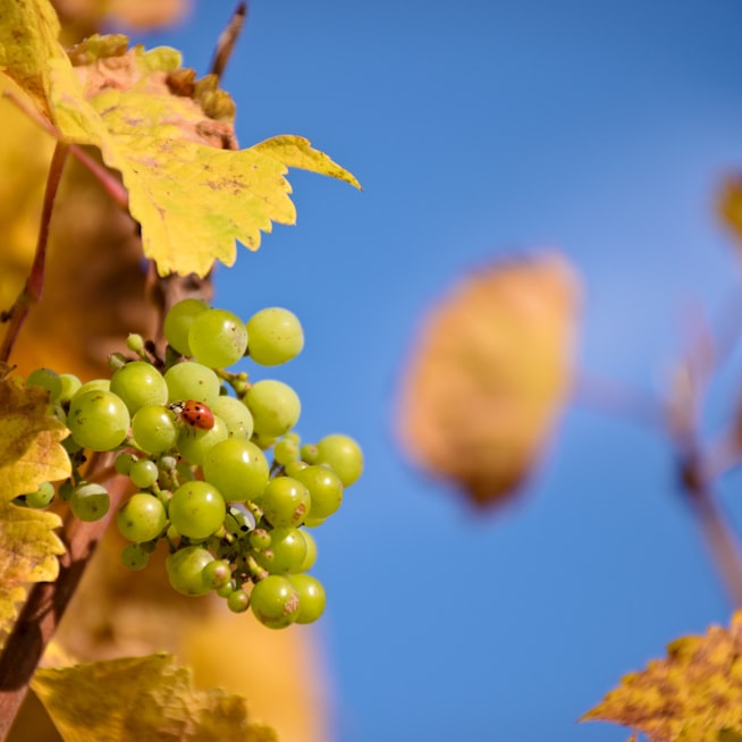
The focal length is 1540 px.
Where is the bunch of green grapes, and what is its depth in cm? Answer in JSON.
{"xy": [209, 460], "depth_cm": 29.4}
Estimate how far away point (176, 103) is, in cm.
31.1
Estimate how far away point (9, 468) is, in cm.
28.3
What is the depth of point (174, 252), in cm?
27.2
